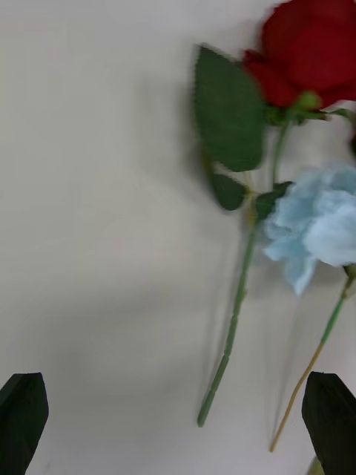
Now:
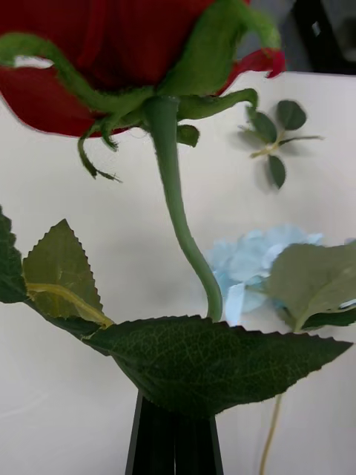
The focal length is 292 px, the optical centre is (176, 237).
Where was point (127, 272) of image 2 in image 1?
[178, 128]
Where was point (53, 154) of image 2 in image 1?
out of view
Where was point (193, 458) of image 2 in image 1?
moved
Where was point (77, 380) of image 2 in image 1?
[92, 241]
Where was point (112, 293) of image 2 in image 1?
[154, 149]
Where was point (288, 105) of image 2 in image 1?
out of view
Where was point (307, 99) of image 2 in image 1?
out of view
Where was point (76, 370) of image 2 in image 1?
[93, 230]
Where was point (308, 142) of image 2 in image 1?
out of view
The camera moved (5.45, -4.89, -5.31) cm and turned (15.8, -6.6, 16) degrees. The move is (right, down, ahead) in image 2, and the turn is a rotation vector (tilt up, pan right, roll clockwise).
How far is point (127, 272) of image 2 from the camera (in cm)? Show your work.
Match in image 1: (178, 128)
Lens distortion: small
With the camera's turn undone = (178, 128) rotated by (-15.8, 6.6, -16) degrees = (193, 211)
Disparity in x = 193 - 127 = 66 px
Pixels from centre = 193 - 176 = 17 px
Depth = (focal length · move right - pixels from centre · move ahead) / disparity = (292 · 5.45 - 17 · (-5.31)) / 66 = (1591.4 - (-90.27)) / 66 = 1681.67 / 66 = 25.5 cm
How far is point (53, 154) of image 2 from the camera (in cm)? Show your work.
Match in image 1: out of view, so can't triangulate
Depth ≈ 25.9 cm
